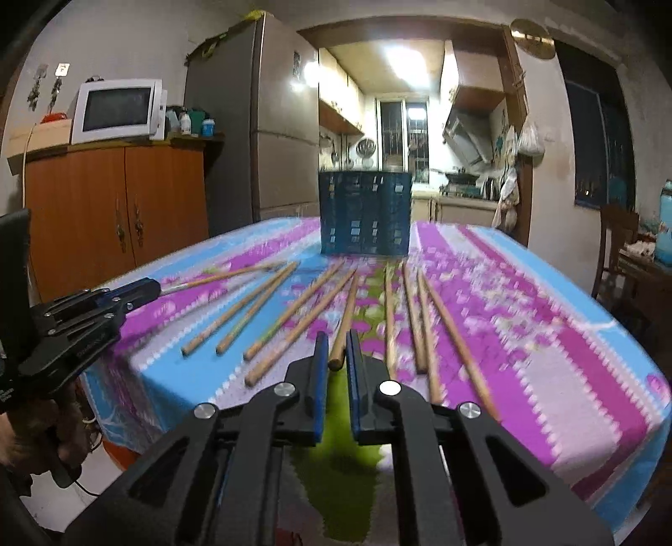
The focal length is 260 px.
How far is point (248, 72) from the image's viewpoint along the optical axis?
0.84m

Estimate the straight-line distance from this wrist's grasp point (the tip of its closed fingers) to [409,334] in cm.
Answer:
9.2

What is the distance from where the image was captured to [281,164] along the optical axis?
110.2 cm

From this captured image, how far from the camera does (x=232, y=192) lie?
106.2 centimetres

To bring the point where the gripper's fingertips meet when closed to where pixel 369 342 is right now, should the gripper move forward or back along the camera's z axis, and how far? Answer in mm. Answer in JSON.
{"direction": "forward", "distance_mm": 64}

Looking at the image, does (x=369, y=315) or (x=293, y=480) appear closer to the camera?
(x=293, y=480)

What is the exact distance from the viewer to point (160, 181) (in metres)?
0.77

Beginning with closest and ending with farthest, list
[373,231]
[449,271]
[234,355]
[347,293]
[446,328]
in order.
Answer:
[234,355] → [446,328] → [347,293] → [449,271] → [373,231]

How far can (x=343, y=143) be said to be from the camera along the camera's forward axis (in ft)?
11.15

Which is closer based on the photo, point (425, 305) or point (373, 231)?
point (425, 305)

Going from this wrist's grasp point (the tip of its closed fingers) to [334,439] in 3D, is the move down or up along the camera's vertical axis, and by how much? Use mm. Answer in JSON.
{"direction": "down", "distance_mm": 43}

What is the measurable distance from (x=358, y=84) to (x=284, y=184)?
8.909 ft

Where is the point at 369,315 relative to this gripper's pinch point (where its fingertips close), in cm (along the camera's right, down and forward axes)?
(2.8, -0.2, 10.3)

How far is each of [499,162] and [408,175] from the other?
6.460 ft

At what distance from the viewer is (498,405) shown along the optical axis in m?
0.12

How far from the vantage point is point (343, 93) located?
231.4 cm

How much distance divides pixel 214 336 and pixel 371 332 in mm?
133

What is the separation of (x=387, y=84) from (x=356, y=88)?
1.400 feet

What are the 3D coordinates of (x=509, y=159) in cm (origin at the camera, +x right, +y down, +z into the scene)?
(110.2, -75.9, 125.2)

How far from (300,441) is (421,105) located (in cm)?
410.6

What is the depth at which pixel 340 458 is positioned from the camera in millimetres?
100

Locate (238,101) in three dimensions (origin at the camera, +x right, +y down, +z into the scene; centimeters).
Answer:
(-45.0, -80.3, 90.9)

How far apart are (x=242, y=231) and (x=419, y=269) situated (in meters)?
0.54

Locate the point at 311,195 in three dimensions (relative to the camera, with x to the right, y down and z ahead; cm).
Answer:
(-14.2, -46.5, 139.7)

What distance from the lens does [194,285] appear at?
1.004 feet

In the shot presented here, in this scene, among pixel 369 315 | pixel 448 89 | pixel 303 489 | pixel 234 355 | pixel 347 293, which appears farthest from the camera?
pixel 448 89

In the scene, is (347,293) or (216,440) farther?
(347,293)
